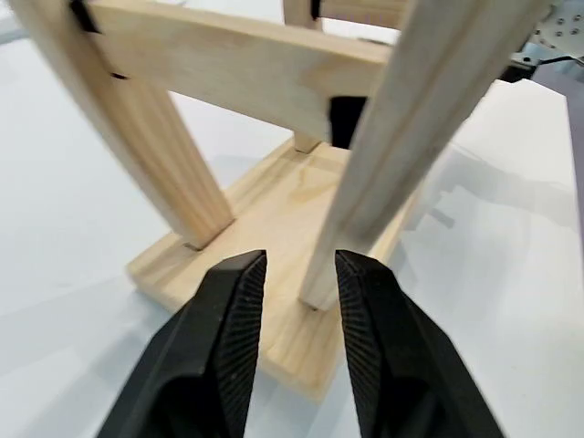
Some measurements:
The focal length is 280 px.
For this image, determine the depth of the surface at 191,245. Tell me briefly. Estimated at 187 mm.
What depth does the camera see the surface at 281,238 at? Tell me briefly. About 202 mm.
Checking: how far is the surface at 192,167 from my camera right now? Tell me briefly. Roughly 159 mm from the viewpoint.
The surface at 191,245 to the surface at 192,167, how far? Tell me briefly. Straight line: 55 mm.
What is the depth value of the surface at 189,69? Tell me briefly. Somewhere near 89 mm.
